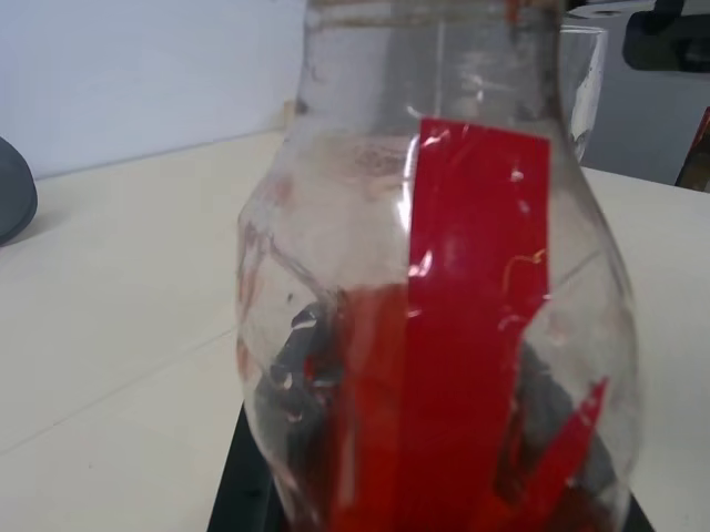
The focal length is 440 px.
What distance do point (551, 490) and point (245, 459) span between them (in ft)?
0.147

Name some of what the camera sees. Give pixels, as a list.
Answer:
- label [479,334]

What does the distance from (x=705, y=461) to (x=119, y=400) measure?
0.298 meters

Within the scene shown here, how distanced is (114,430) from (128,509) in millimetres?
45

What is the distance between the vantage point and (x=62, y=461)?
19.9cm

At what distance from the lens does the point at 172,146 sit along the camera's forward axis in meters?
0.635

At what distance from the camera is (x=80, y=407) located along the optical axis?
0.225 m

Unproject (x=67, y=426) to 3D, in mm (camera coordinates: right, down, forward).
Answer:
(-143, 79, 215)

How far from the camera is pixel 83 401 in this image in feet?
0.751

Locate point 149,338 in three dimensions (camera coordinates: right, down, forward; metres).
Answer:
(-0.129, 0.044, 0.273)

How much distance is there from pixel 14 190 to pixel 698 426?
0.489 meters

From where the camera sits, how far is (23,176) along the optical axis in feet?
1.155

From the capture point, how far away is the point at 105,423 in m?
0.217

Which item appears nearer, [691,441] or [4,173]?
[691,441]

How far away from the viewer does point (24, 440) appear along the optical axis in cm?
20.8

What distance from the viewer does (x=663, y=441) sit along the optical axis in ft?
0.719

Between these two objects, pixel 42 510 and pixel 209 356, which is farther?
pixel 209 356
